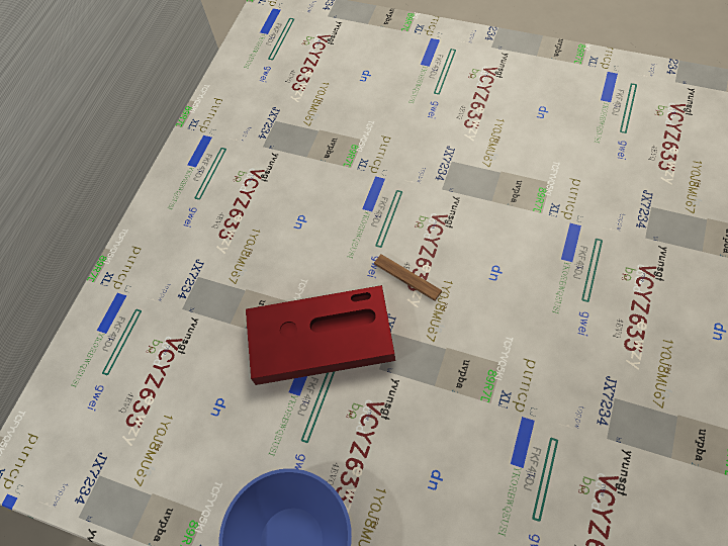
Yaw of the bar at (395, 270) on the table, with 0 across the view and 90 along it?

36 deg

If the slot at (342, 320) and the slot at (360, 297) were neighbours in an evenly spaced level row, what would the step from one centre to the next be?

41 mm

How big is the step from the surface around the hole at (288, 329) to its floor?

3 mm

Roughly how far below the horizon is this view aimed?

63 deg

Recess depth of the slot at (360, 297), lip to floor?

8 mm

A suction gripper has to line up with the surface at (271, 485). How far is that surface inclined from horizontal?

54 deg

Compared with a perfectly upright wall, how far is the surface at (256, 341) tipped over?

90 deg

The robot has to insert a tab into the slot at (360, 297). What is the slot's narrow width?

11 mm

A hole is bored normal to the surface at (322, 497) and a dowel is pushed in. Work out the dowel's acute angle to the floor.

40 deg

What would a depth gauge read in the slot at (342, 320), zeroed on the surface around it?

12 mm

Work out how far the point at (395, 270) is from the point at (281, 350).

195 mm

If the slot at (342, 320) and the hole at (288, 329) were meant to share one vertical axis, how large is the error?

73 mm

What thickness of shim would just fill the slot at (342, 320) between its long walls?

22 mm

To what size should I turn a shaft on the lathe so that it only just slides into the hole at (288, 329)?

23 mm

